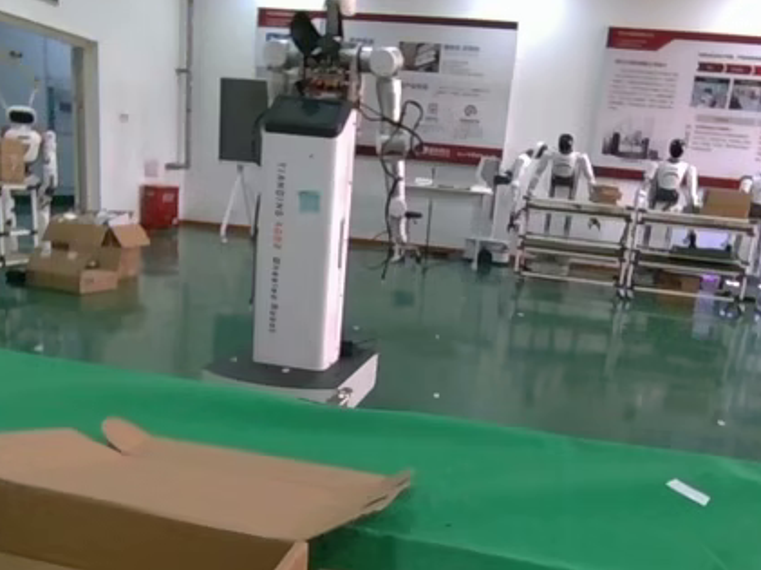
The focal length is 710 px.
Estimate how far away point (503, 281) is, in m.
6.008
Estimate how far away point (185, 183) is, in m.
7.016
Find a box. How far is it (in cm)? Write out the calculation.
Location: (722, 201)
Edges: (703, 200), (749, 206)
Span in pixels = sqrt((749 - 703)^2 + (206 - 200)^2) = 46 px
Actual span: about 36.4 cm
Distance from the camera = focal length * actual span / span in pixels = 710 * 36.4 / 46 = 561.8 cm
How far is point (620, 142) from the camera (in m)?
6.266
